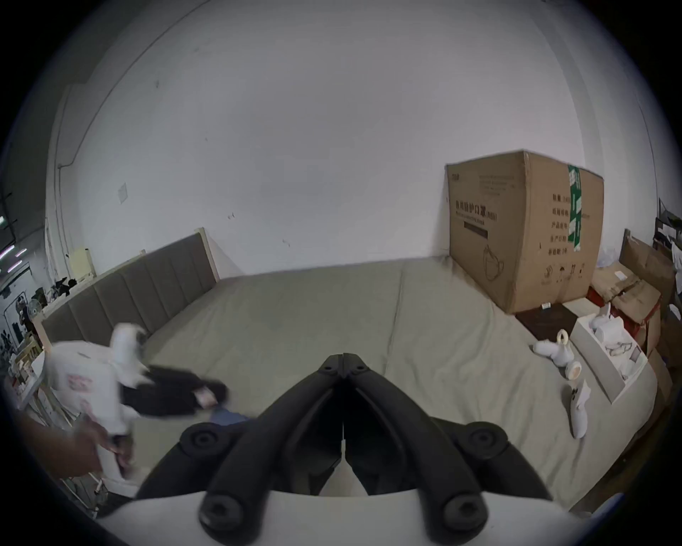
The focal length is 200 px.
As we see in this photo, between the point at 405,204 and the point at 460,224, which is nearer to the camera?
the point at 460,224

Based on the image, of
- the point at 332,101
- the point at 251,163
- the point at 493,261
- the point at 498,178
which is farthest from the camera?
the point at 251,163

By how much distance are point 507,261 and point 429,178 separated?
2.032 ft

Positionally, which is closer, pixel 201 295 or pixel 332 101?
pixel 332 101

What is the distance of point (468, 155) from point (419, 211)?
17.32 inches

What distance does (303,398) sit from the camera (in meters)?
0.067

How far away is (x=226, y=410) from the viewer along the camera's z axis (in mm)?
346

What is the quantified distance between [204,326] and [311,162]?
93.9 centimetres

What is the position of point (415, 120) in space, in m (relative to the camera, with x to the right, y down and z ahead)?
(0.382, -0.782, 0.796)

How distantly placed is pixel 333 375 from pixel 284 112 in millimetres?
1228

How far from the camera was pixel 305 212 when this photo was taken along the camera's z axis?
1059 millimetres

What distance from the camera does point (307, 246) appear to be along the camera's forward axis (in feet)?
3.718

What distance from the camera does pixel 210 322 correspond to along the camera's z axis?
0.727m

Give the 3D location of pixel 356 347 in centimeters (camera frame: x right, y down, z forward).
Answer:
(4.1, 20.1, 51.9)

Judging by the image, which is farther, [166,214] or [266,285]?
[166,214]

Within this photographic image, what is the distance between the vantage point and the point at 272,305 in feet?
2.633

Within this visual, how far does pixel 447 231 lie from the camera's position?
1010 mm

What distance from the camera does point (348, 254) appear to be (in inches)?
44.20

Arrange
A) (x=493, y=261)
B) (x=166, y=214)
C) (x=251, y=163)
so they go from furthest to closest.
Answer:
(x=166, y=214) → (x=251, y=163) → (x=493, y=261)

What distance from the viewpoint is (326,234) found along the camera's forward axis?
3.592 feet

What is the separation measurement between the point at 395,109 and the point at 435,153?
1.020ft

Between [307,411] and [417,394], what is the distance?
0.395 meters

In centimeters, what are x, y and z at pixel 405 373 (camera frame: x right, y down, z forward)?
(14.9, 22.8, 41.0)
